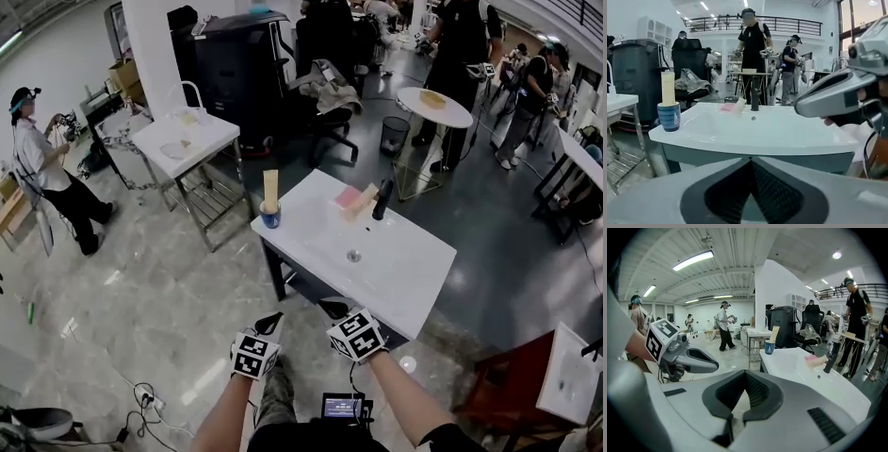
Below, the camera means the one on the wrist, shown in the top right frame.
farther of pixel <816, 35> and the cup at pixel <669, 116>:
Pixel <816, 35>.
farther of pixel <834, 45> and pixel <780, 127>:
Pixel <834, 45>.
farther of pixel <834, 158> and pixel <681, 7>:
Pixel <681, 7>.
